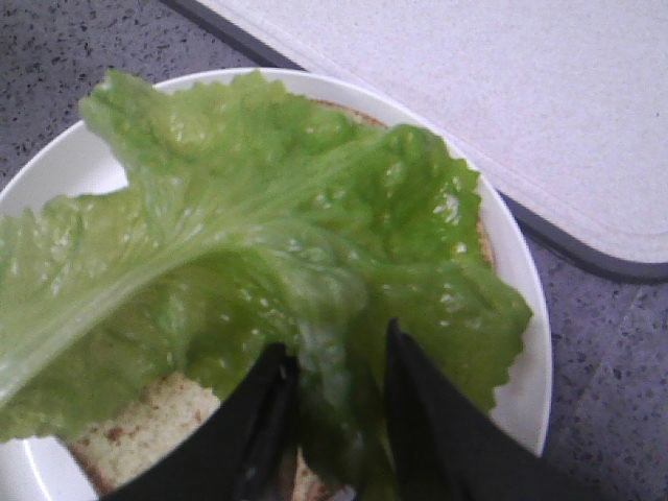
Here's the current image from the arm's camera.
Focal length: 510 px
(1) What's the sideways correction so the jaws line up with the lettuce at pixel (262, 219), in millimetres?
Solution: 19 millimetres to the left
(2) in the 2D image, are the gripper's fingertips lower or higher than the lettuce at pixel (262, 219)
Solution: lower
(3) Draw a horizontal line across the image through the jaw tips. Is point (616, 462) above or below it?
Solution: below
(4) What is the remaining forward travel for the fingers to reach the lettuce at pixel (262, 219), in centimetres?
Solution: 1.2 centimetres
